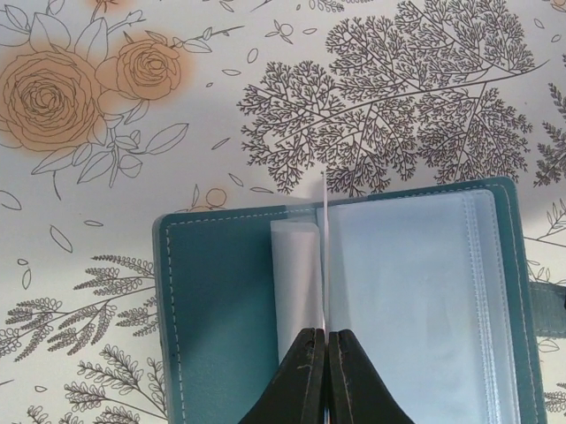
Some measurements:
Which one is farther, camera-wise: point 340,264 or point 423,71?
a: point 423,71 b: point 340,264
a
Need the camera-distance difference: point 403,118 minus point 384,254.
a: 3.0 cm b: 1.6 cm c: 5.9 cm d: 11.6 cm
a
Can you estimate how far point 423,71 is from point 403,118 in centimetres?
2.6 cm
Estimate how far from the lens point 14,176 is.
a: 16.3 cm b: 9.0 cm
a
